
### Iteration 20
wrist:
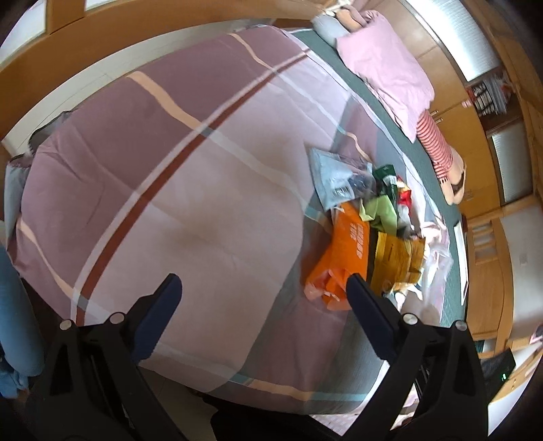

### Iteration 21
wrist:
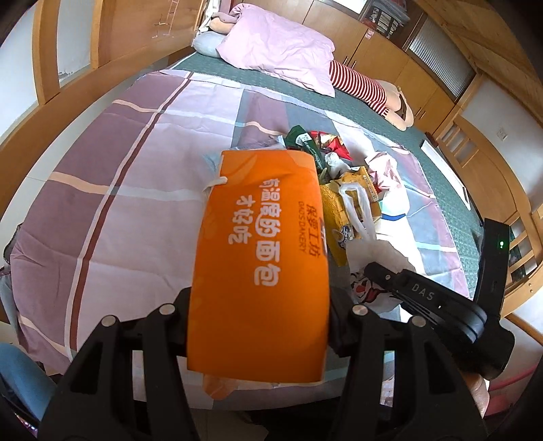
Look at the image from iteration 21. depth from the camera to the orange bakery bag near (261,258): 8.5 cm
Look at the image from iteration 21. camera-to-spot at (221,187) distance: 11.1 cm
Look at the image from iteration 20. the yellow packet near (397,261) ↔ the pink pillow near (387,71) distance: 71.6 cm
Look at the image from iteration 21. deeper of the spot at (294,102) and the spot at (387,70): the spot at (387,70)
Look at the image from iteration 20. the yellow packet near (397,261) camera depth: 24.2 cm
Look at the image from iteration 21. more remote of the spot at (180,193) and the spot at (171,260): the spot at (180,193)
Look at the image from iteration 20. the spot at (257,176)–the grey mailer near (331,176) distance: 10.7 cm
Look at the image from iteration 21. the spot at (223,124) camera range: 36.8 cm
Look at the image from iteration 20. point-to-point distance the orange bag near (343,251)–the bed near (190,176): 17.2 cm
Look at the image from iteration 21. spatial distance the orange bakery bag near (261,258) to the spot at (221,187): 4.7 cm
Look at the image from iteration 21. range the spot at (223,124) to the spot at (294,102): 29.4 cm
